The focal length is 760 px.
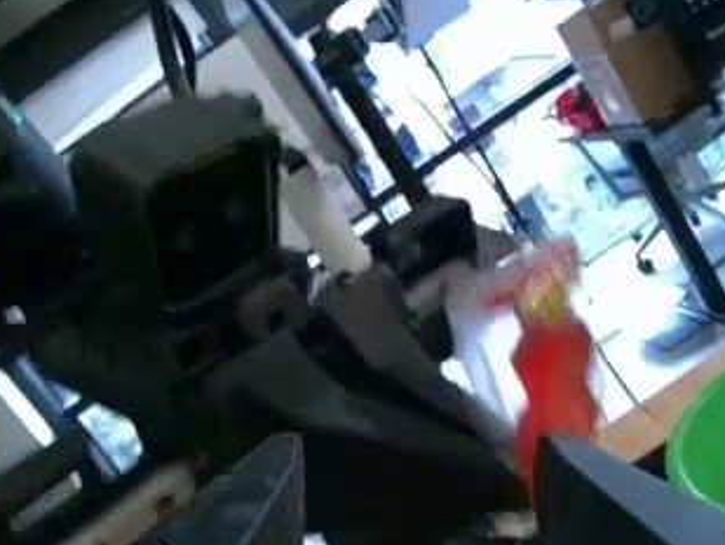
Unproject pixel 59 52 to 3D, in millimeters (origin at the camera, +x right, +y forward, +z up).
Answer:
(-1285, 3287, 925)

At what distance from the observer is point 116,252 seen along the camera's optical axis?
210 millimetres

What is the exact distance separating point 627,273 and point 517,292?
11.298 ft

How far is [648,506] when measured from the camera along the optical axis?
0.078m

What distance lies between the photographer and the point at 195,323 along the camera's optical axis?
0.216 m

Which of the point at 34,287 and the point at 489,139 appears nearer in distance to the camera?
the point at 34,287

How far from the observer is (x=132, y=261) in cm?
20.9

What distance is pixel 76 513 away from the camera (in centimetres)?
17.5

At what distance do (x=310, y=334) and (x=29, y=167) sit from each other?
101 millimetres

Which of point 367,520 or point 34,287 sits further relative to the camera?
point 34,287

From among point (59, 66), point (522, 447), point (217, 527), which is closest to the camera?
point (217, 527)

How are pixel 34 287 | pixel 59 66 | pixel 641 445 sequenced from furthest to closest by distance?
pixel 59 66
pixel 641 445
pixel 34 287

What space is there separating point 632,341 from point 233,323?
2.847m

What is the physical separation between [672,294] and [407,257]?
2.988 m

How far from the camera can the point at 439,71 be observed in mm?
3474

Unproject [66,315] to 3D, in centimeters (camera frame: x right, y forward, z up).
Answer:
(-9.5, 24.3, -1.4)

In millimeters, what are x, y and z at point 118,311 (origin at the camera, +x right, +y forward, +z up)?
(-73, 226, -12)

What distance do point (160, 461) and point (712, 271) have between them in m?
2.722

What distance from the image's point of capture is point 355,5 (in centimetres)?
340.2

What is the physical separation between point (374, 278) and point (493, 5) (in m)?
3.541

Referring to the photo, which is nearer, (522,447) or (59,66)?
(522,447)

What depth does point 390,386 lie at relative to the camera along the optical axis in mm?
196

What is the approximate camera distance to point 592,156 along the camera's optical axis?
3.407 m
